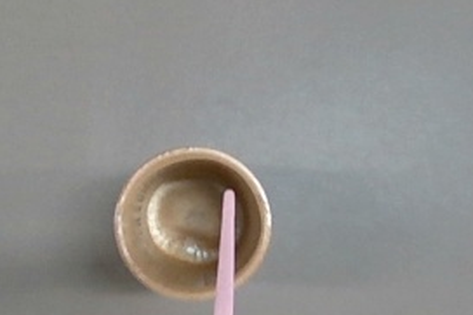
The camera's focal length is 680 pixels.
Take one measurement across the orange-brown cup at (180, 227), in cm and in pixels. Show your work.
Actual size ≈ 8.9 cm
Edge pixels: (121, 253), (263, 193)
Size in the image = √((263 - 121)² + (253 - 193)²) = 154 px
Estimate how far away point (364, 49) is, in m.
0.465
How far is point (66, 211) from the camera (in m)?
0.462
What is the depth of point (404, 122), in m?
0.470
